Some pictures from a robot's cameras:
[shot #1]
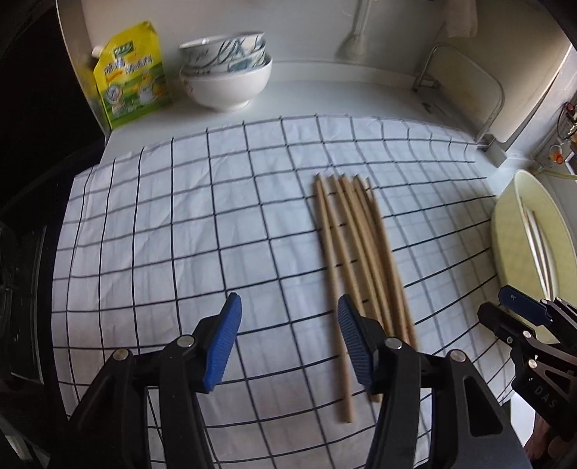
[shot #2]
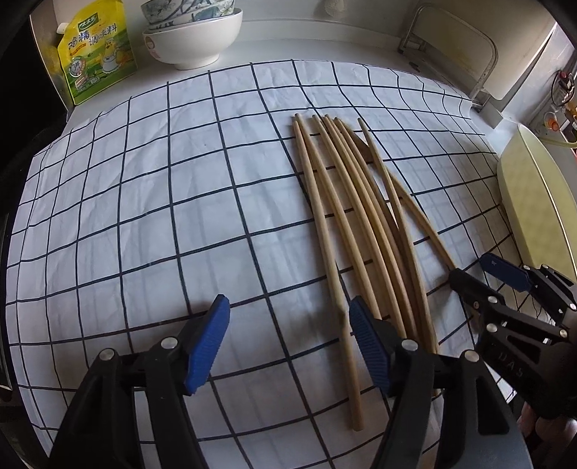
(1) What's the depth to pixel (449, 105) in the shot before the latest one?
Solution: 37.7cm.
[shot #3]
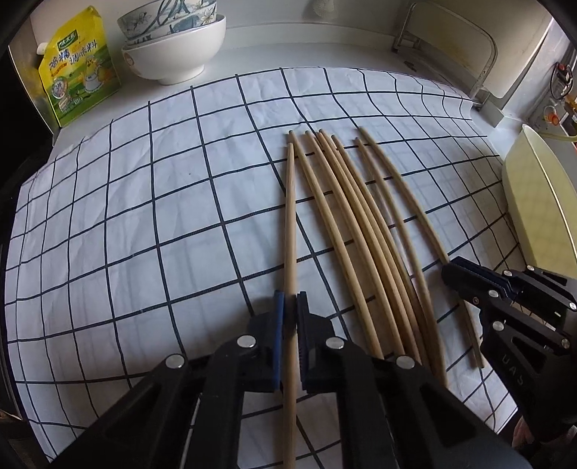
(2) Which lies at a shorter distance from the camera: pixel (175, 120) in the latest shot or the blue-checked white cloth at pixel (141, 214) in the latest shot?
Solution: The blue-checked white cloth at pixel (141, 214) in the latest shot.
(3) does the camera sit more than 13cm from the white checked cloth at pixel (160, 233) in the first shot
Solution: Yep.
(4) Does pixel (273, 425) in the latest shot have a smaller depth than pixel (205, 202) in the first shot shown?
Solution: Yep.
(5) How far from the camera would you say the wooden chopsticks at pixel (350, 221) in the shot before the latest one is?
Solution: 15.6cm.
